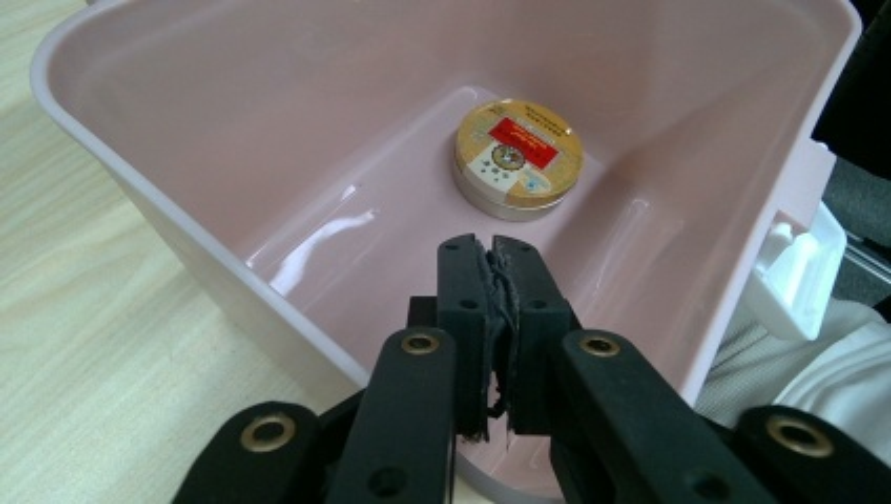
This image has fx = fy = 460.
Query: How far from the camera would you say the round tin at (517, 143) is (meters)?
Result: 0.241
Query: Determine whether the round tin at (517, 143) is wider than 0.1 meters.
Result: Nope.
